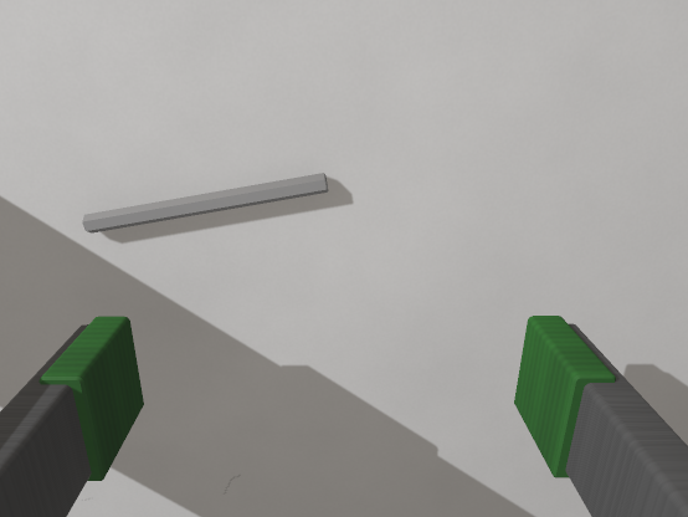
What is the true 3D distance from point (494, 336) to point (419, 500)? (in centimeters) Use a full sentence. The Euclidean distance from point (494, 336) to point (419, 500) measures 6.7 cm.
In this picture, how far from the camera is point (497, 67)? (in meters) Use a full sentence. From the viewpoint of this photo, point (497, 67) is 0.125 m away.
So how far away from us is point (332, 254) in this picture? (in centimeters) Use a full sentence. The estimated depth of point (332, 254) from the camera is 14.2 cm.
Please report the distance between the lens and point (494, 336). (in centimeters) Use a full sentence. The z-distance from the camera to point (494, 336) is 15.2 cm.
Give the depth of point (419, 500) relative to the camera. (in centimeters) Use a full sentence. The estimated depth of point (419, 500) from the camera is 17.4 cm.
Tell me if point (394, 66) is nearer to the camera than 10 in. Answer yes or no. Yes.
